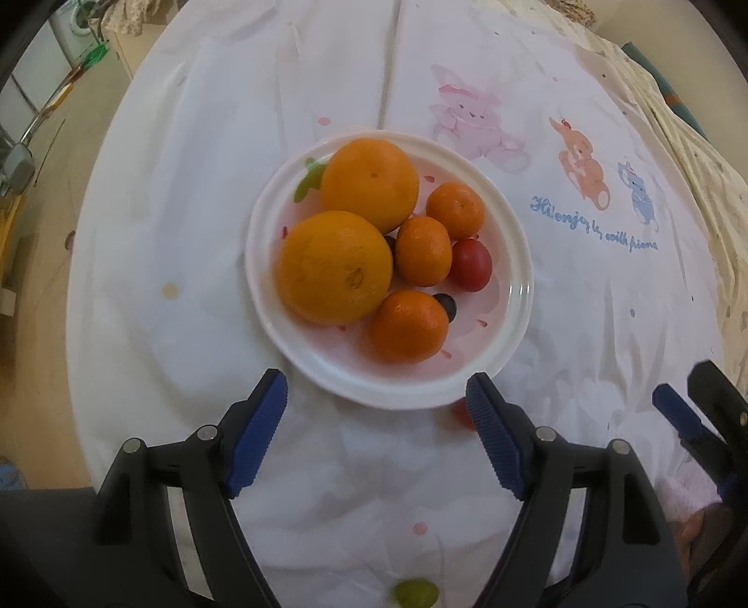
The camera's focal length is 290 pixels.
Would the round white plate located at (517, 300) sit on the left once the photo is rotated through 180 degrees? yes
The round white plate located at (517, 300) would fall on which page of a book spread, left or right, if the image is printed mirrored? left
